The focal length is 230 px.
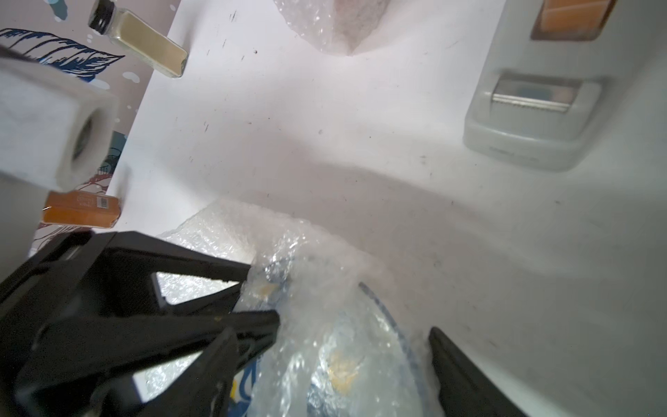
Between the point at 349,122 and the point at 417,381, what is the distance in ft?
0.508

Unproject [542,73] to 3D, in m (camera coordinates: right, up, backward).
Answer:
(0.091, 0.053, -0.100)

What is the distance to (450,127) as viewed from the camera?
14.1 cm

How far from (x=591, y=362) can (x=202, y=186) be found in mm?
333

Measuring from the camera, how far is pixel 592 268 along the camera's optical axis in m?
0.101

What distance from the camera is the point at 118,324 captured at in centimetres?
8.4

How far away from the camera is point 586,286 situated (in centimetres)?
10.1

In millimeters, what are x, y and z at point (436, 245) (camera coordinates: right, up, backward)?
(61, -21, -135)

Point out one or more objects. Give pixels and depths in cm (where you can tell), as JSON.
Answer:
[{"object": "glass jar", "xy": [140, 39]}, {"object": "covered bowl", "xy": [339, 364]}, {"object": "grey tape dispenser", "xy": [534, 119], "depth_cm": 9.4}]

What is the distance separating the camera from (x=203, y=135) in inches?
11.93

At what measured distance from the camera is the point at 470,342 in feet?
0.393

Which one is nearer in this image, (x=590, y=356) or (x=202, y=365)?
(x=202, y=365)

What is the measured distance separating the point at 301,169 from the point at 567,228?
0.167m

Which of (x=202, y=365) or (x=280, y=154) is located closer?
(x=202, y=365)

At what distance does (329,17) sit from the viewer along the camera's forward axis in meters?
0.134

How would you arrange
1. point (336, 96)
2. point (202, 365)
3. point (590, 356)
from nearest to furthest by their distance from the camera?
point (202, 365), point (590, 356), point (336, 96)

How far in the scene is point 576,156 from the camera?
10.1 cm

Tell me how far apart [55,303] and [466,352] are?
0.175 metres
